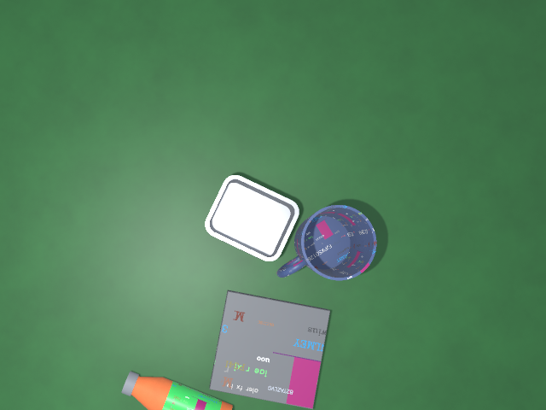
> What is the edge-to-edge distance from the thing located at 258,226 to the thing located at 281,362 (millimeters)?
About 49 millimeters
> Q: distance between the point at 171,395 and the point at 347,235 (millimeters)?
About 319 millimeters
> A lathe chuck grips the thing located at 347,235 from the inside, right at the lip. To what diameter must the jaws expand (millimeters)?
About 85 millimeters
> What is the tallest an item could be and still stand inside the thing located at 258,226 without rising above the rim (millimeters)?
About 47 millimeters
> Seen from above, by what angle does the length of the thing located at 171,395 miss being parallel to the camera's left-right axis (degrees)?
About 21°
